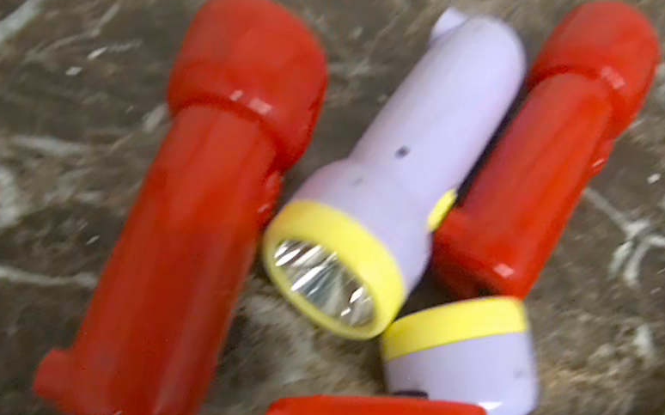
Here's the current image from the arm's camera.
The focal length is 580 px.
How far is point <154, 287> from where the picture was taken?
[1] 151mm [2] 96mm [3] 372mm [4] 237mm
[1] 151mm

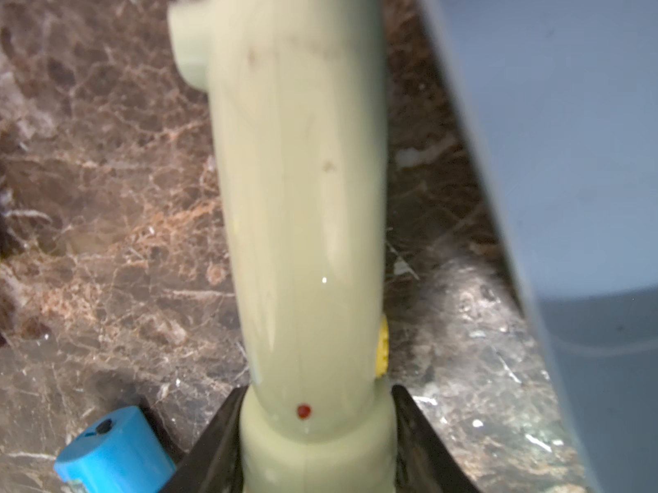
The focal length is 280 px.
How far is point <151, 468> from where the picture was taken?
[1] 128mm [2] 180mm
[1] 128mm

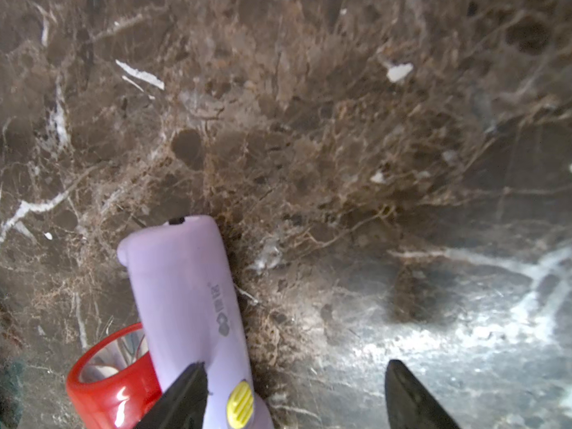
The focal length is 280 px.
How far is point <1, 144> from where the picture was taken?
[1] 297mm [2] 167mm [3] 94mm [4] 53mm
[2] 167mm

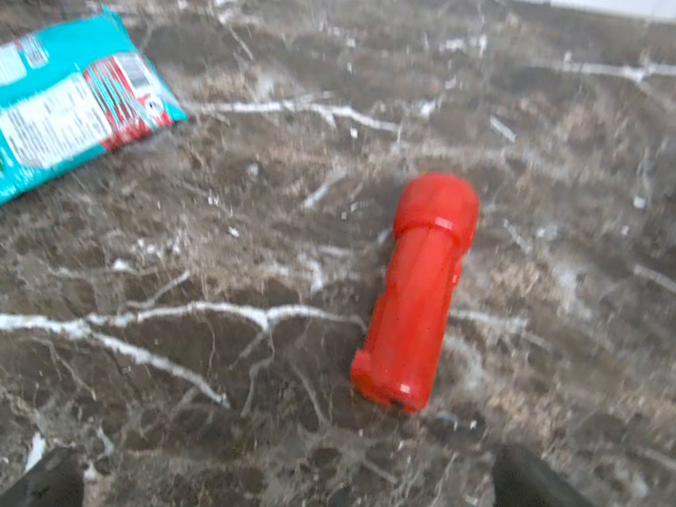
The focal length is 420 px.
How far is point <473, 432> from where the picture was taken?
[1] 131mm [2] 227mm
[2] 227mm

